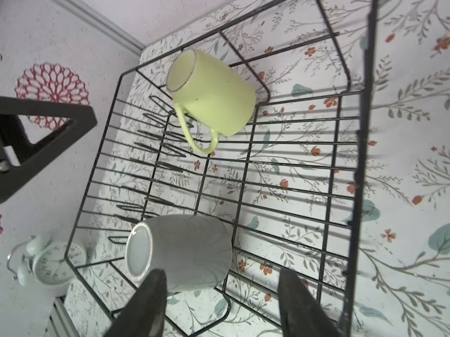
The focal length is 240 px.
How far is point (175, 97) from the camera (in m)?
0.29
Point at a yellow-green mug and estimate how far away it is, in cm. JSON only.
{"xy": [209, 91], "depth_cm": 29.2}
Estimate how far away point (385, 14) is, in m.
0.28
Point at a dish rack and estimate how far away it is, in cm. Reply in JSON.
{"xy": [151, 179], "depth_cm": 48.1}
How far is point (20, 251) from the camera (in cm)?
52.9
